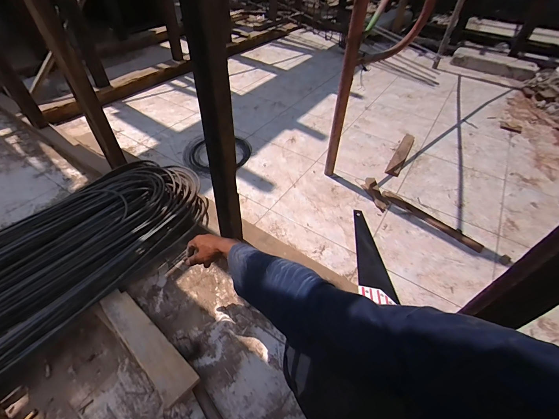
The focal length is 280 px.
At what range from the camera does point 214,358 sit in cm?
73.5

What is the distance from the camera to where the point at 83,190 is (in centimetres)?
91.0

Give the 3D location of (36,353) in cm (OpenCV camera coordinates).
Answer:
(-63.6, 37.7, 72.2)

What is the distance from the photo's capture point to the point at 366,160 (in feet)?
4.522

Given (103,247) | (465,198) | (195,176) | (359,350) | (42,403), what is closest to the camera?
(359,350)

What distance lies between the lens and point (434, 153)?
4.618 ft

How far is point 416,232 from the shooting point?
107.0cm

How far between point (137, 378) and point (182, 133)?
1144 millimetres

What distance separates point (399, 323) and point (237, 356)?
1.879ft

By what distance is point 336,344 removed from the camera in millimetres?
359

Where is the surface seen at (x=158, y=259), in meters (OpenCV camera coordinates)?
(-0.411, 0.170, 0.933)

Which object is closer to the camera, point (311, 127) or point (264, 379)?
point (264, 379)

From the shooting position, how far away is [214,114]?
0.590 meters

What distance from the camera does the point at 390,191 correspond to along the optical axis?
121.7cm

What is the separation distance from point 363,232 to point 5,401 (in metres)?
1.090

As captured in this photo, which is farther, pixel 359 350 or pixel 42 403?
pixel 42 403

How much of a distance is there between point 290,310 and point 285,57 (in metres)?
2.410

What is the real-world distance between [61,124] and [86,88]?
0.822m

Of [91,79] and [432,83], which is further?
[432,83]

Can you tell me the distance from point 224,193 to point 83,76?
2.053ft

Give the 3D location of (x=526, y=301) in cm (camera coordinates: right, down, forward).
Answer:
(38.3, 14.3, 42.7)

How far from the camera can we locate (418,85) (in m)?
2.020

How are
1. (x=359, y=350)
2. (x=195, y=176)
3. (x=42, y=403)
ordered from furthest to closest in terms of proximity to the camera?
(x=195, y=176) > (x=42, y=403) > (x=359, y=350)
